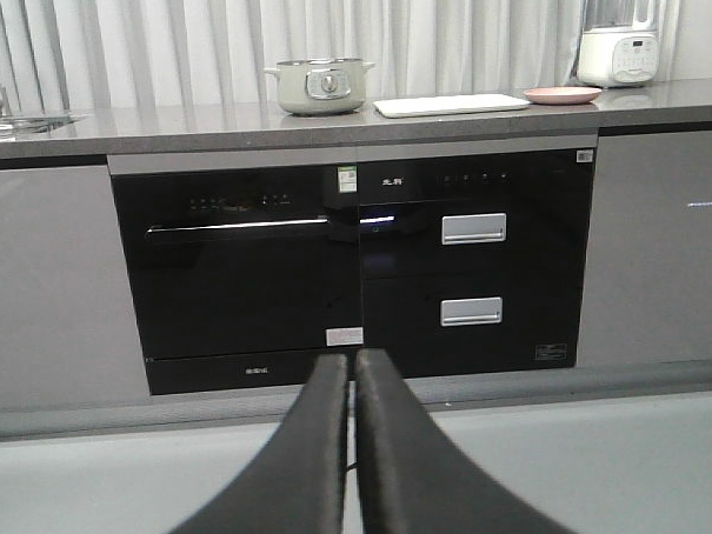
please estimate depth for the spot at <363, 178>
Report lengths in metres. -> 1.4
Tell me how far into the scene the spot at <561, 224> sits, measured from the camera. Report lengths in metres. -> 1.5
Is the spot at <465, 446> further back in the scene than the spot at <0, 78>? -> no
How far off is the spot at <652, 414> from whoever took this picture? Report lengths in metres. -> 1.6
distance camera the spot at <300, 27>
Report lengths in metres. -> 1.9
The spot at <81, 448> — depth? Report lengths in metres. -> 1.6
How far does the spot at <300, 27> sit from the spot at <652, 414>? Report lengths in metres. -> 1.6
